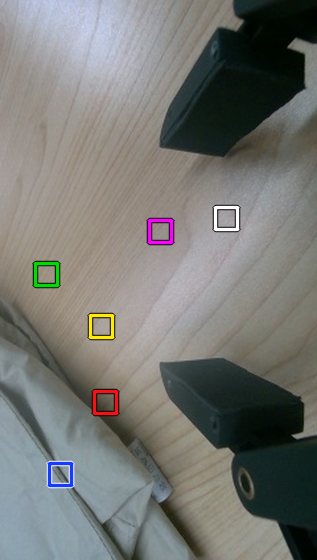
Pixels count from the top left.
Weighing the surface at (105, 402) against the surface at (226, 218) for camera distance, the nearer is the surface at (226, 218).
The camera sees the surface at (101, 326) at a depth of 139 mm.
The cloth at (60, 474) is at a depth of 119 mm.
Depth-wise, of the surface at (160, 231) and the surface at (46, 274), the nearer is the surface at (160, 231).
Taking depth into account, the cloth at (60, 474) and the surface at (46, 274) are 95 mm apart.
